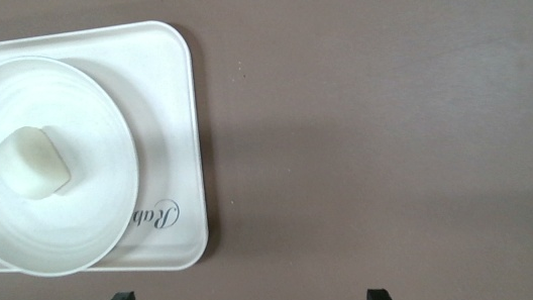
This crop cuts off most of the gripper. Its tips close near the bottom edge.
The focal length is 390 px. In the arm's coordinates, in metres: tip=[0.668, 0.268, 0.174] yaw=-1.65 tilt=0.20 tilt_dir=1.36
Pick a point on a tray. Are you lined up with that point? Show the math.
Tray: pixel (139, 62)
Where the gripper would land: (303, 205)
Offset right in the picture ≈ -0.144 m
Offset up in the picture ≈ 0.126 m
Picture right, in the arm's axes = (cos(yaw), sin(yaw)) = (cos(-1.65), sin(-1.65)) = (-0.079, -0.997)
Picture up, in the arm's axes = (-sin(yaw), cos(yaw)) = (0.997, -0.079)
Move = offset right · picture right + offset up · picture up = -0.144 · (-0.079, -0.997) + 0.126 · (0.997, -0.079) = (0.137, 0.134) m
New position = tip + move = (0.668, 0.268) + (0.137, 0.134) = (0.805, 0.402) m
Distance to move = √(0.137² + 0.134²) = 0.192 m
Lined up (within 0.02 m)? 0.192 ≥ 0.02, so no
